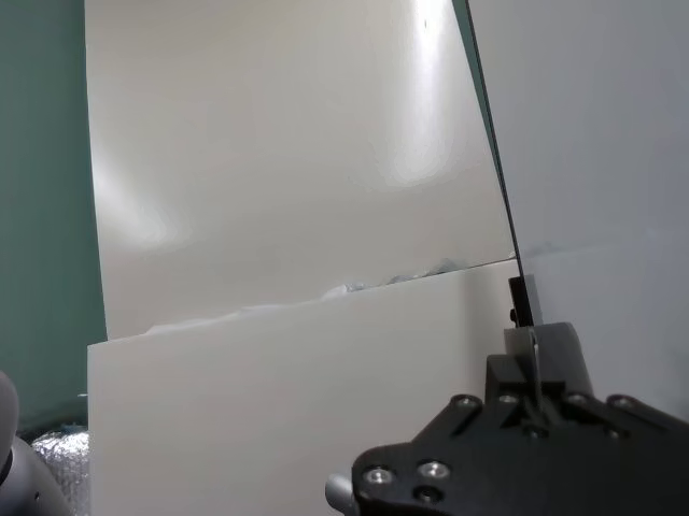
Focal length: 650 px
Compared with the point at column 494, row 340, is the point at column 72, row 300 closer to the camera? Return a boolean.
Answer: false
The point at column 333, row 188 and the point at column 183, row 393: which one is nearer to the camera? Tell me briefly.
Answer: Going with the point at column 183, row 393.
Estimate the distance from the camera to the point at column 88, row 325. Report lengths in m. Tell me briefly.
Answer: It's about 1.36 m away.
